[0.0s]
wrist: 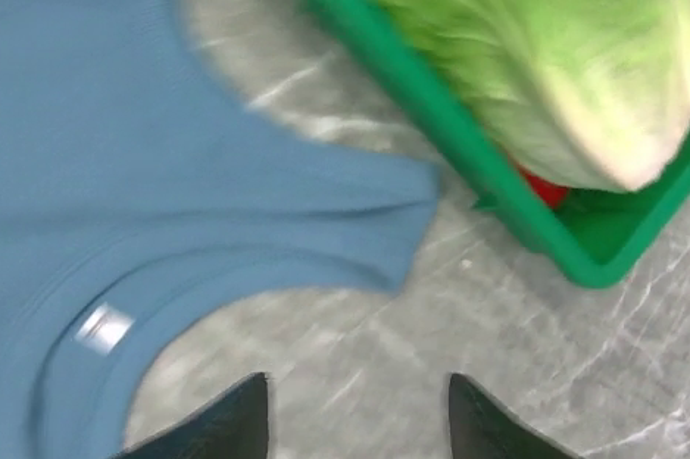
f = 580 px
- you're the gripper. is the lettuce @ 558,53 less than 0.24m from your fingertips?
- Yes.
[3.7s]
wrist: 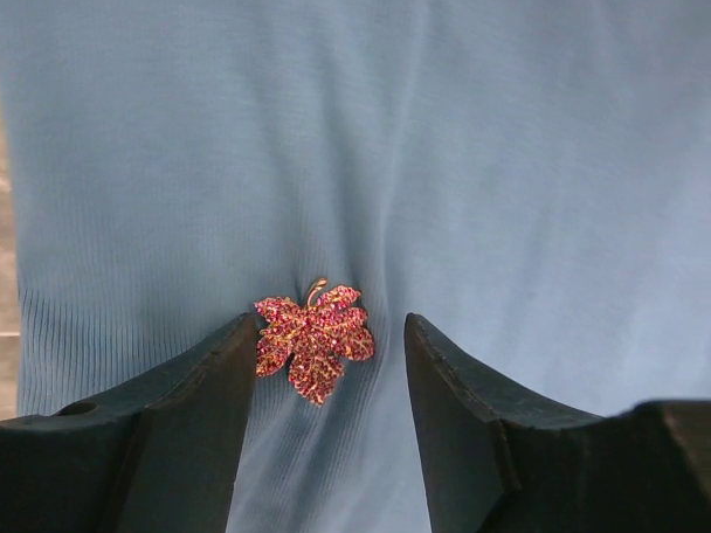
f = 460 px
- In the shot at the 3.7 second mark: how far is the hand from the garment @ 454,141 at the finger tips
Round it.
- Measured from the fingertips, the garment @ 454,141 is 0.07m away.
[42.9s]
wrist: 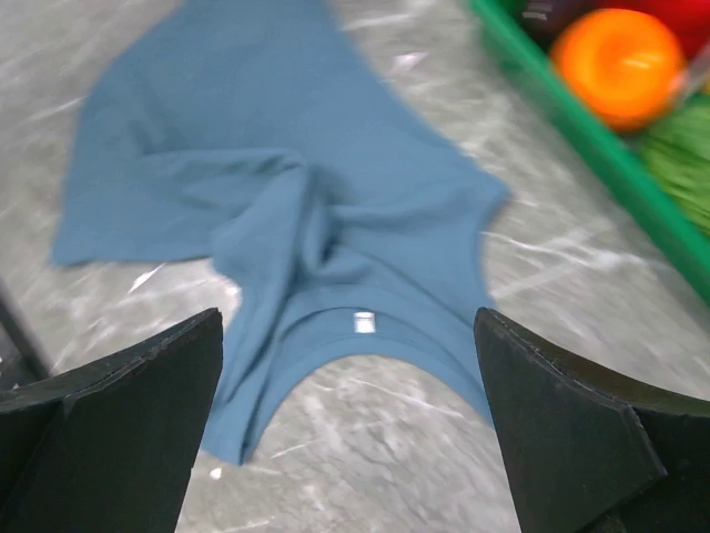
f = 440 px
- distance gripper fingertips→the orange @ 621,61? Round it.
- From the fingertips, the distance to the orange @ 621,61 comes to 0.29m.
